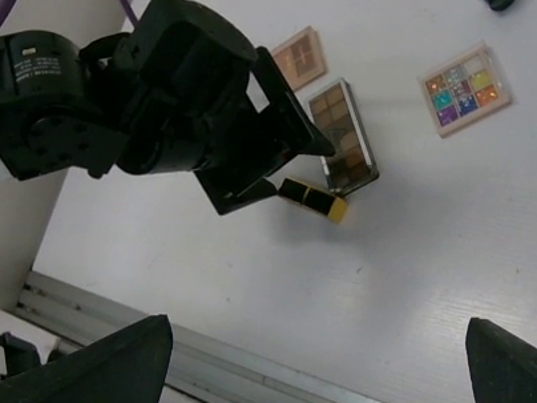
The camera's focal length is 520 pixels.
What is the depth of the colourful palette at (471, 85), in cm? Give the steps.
Actual span ~ 6.8 cm
Edge pixels: (429, 107), (497, 73)
Apparent span = sqrt((497 - 429)**2 + (107 - 73)**2) = 76 px
Depth = focal length * actual span / apparent span = 520 * 6.8 / 76 = 46.5 cm
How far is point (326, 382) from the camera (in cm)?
49.1
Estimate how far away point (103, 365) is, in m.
0.108
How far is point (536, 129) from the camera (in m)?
0.448
